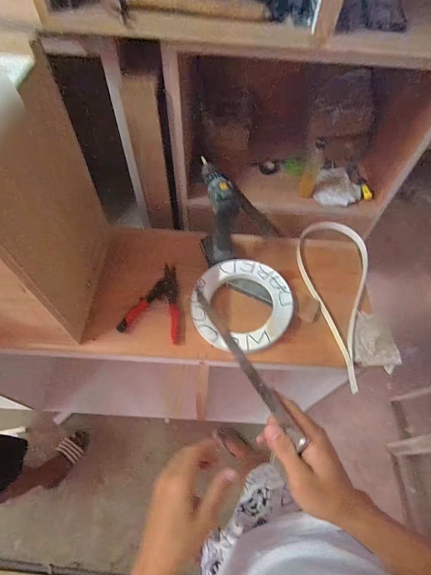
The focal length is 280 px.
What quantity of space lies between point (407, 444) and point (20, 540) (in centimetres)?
186.9

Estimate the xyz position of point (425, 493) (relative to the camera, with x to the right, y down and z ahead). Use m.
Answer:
(1.022, 1.009, 1.192)

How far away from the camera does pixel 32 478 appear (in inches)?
44.82

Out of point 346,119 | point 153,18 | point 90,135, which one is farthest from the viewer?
point 346,119

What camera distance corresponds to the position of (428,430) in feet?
4.236

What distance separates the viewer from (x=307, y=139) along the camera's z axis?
1216 millimetres

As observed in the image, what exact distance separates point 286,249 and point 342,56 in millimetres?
567

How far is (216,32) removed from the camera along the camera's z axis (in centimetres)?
71.9

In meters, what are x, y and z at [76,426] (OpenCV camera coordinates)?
(-0.705, 0.729, 1.337)

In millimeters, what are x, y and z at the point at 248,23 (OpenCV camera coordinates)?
(70, -523, 708)

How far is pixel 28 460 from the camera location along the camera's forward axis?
1.159 metres

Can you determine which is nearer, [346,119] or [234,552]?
[234,552]

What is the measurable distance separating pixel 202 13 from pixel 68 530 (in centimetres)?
187.0

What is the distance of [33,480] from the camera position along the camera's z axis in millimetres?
1141

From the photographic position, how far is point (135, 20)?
0.683 m

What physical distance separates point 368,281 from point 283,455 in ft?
7.172

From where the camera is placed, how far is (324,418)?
133.8cm

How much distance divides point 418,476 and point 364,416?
0.351m

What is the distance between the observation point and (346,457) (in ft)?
4.144

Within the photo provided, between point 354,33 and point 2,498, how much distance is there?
2.049m

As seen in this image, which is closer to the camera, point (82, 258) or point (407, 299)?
point (82, 258)

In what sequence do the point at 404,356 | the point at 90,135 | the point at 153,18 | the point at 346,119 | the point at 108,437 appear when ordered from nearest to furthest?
the point at 153,18, the point at 90,135, the point at 346,119, the point at 108,437, the point at 404,356
